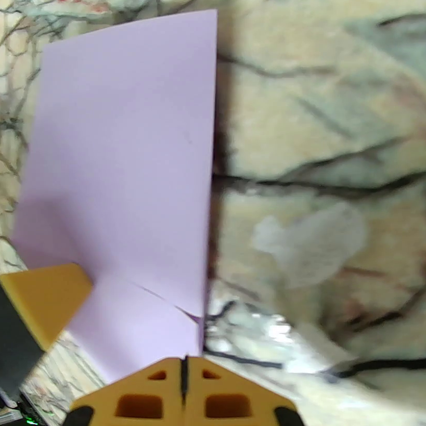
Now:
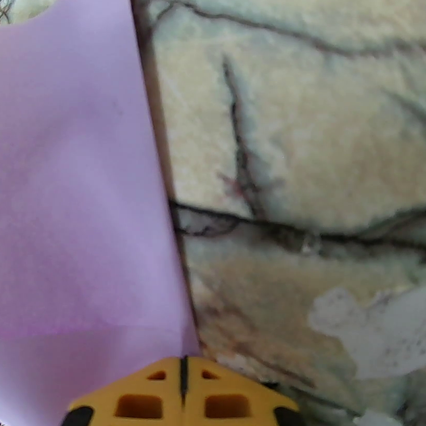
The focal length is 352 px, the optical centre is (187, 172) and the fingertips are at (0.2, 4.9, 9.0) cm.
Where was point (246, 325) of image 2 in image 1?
[214, 253]
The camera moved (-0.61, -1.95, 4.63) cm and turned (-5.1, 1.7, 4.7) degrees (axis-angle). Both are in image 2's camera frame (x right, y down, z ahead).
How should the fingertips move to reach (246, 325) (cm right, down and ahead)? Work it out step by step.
In image 1: (214, 253)
Lens distortion: too large to triangulate
Depth by eye ≈ 7.5 cm
Right of the camera ≈ 1.4 cm
Down from the camera ≈ 3.6 cm
From the fingertips = (right, down, depth) - fingertips = (1.4, 3.6, 7.5) - (0.2, 4.9, 9.0) = (1.2, -1.3, -1.5) cm
If I closed now, would that point be between the fingertips? no
